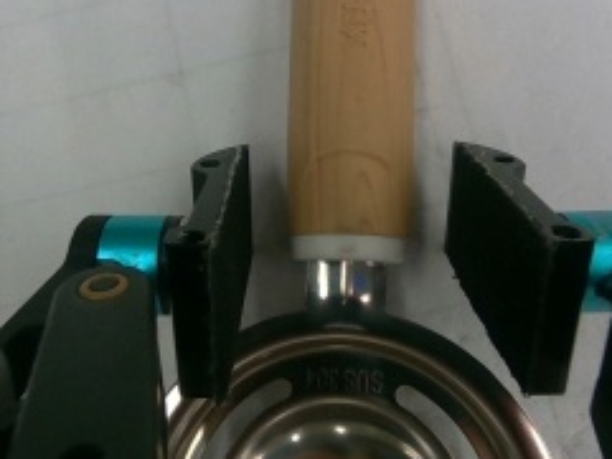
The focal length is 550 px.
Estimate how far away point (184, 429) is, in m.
0.080
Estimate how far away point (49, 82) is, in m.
0.118
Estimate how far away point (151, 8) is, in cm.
12.0
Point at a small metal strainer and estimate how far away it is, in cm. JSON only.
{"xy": [346, 404], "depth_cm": 8.1}
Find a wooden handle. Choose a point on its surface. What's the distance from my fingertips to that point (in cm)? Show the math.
Where the fingertips would meet: pixel (337, 211), depth ≈ 11.2 cm
Wooden handle: pixel (351, 29), depth ≈ 9.8 cm
Forward = object depth − fingertip depth = 9.8 − 11.2 = -1.4 cm
Right of the fingertips ≈ 0.1 cm
Down from the fingertips ≈ -3.4 cm
Straight-line distance = √(forward² + right² + down²) = √((-1.4)² + 0.1² + (-3.4)²) = 3.7 cm
